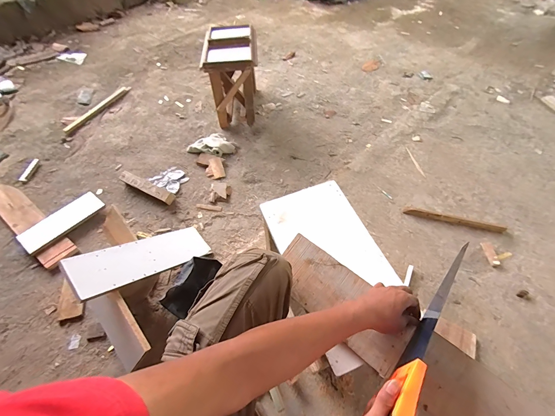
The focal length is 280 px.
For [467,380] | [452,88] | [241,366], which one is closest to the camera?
[241,366]

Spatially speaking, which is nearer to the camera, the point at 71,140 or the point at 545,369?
the point at 545,369

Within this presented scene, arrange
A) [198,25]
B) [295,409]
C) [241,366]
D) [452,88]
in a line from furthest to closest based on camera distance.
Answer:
[198,25], [452,88], [295,409], [241,366]

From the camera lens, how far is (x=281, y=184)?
1.144m

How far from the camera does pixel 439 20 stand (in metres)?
1.978

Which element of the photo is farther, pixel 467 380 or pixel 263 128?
pixel 263 128

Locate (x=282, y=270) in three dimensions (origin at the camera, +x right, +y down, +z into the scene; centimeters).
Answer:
(0.9, 11.2, 50.5)

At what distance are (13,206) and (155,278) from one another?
2.310 feet

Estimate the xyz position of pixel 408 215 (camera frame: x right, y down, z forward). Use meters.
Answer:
(0.485, 0.027, 1.036)

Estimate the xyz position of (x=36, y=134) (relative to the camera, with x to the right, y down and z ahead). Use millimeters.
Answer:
(-1111, -340, 1286)

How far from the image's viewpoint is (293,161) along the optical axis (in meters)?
1.207

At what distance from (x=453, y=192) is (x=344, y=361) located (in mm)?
867

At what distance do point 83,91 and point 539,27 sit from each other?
2.920 metres

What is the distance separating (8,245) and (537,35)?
3065 mm

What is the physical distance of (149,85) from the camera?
5.086 feet

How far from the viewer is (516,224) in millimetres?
1010

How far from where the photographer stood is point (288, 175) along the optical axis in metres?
1.167

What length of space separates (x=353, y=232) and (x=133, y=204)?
85.1cm

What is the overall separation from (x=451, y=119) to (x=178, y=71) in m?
1.507

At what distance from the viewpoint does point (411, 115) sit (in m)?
1.375

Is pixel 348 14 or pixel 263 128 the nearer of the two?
pixel 263 128

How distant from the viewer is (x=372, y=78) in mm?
1571

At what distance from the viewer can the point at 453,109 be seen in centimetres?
139.7
